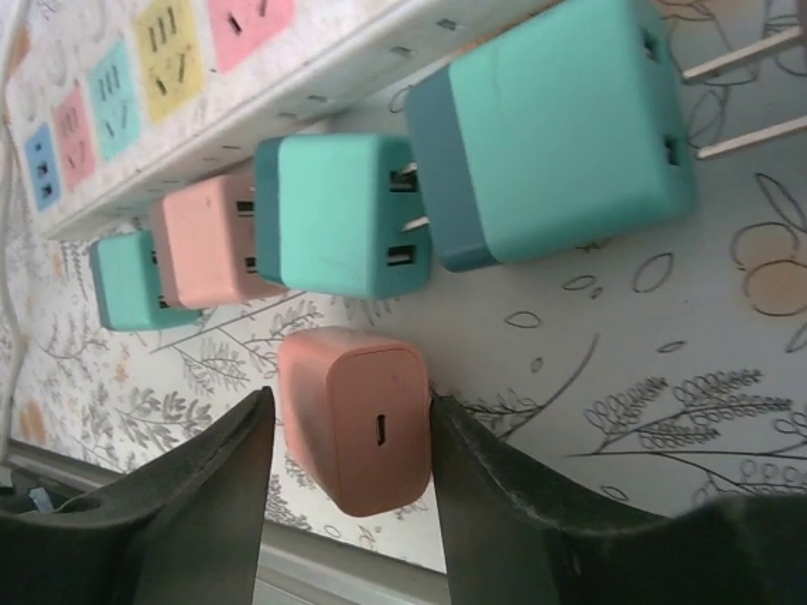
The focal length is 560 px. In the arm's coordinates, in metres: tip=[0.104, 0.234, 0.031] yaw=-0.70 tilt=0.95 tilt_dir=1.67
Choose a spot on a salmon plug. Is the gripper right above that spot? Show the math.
Salmon plug: at (362, 426)
Where the gripper would land: (351, 408)
Gap right in the picture ~ 0.015 m
Gap up in the picture ~ 0.004 m
Picture right, in the arm's axes = (cos(yaw), sin(yaw)) = (cos(-0.70), sin(-0.70)) = (0.765, -0.644)
Picture up, in the arm's axes = (-sin(yaw), cos(yaw)) = (0.644, 0.765)
Move = gap right * picture right + gap up * picture up = 0.015 * (0.765, -0.644) + 0.004 * (0.644, 0.765) = (0.014, -0.007) m
Goal = tip + move = (0.104, 0.234) + (0.014, -0.007) = (0.118, 0.227) m
Distance to move = sqrt(0.014**2 + (-0.007)**2) = 0.016 m
Lined up (within 0.02 m)? 0.016 < 0.02, so yes
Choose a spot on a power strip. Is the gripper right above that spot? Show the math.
Power strip: at (328, 58)
Where the gripper would land: (351, 408)
Gap right in the picture ~ -0.003 m
Gap up in the picture ~ 0.085 m
Picture right, in the arm's axes = (cos(yaw), sin(yaw)) = (cos(-0.70), sin(-0.70)) = (0.765, -0.644)
Picture up, in the arm's axes = (-sin(yaw), cos(yaw)) = (0.644, 0.765)
Move = gap right * picture right + gap up * picture up = -0.003 * (0.765, -0.644) + 0.085 * (0.644, 0.765) = (0.052, 0.067) m
Goal = tip + move = (0.104, 0.234) + (0.052, 0.067) = (0.156, 0.301) m
Distance to move = sqrt(0.052**2 + 0.067**2) = 0.085 m
Lined up (within 0.02 m)? 0.085 >= 0.02, so no
